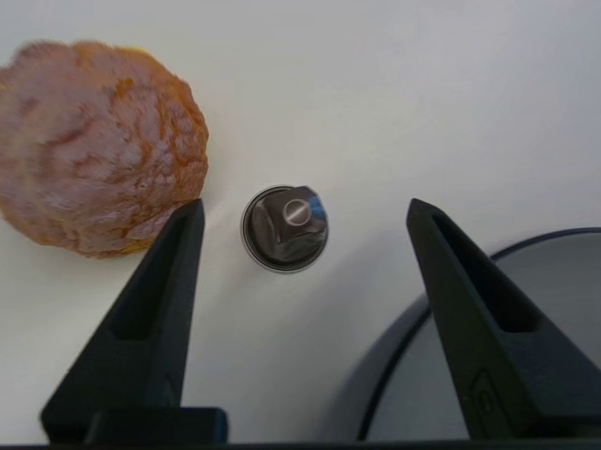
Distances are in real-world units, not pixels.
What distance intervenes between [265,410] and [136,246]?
0.260 feet

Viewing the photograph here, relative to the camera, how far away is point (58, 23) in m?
0.170

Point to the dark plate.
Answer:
[563,325]

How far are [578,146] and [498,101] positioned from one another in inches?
1.75

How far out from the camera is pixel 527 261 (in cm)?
16.8

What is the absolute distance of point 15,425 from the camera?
0.451 feet

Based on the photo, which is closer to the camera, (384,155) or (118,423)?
(118,423)

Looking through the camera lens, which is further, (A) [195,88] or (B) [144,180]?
(A) [195,88]

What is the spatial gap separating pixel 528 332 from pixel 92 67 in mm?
129

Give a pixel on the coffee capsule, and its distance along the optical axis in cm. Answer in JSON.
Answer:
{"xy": [285, 227], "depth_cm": 14.7}

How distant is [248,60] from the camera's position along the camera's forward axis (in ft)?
0.594

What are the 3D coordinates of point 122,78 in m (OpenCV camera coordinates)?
(-0.052, -0.043, 0.115)

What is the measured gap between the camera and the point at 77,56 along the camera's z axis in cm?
11.3

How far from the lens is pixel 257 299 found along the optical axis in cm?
16.1

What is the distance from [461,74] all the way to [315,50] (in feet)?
0.233

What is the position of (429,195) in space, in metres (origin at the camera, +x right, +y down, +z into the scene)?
(0.057, -0.013, 0.182)

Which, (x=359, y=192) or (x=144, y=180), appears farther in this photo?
(x=359, y=192)

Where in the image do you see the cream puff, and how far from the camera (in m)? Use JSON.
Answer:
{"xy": [87, 147], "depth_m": 0.108}

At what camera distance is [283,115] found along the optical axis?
17.8 cm

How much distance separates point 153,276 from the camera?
0.307 ft
